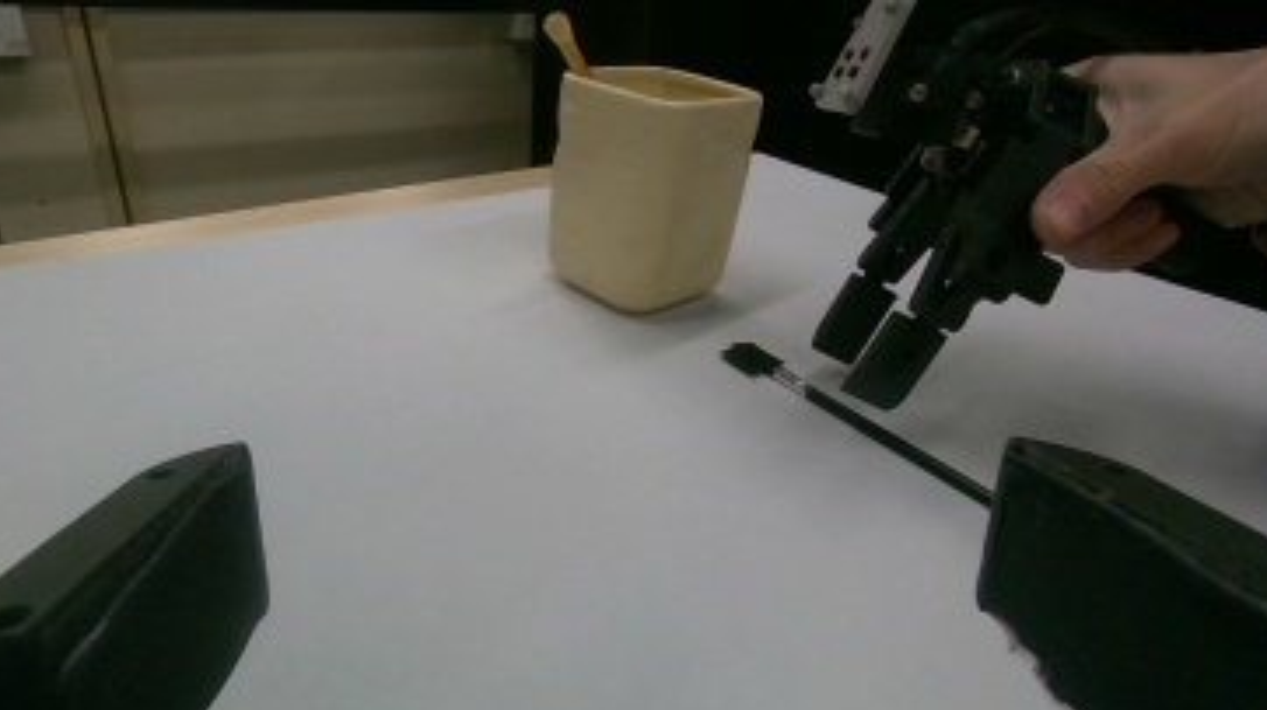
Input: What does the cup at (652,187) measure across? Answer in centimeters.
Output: I'd put it at 9.7 centimeters.
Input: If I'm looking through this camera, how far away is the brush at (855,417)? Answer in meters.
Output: The brush at (855,417) sits about 0.339 meters away.
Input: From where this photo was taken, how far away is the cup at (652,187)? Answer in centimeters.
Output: Looks like 36.3 centimeters.
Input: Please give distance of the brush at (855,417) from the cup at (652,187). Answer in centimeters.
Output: The distance is about 14.3 centimeters.
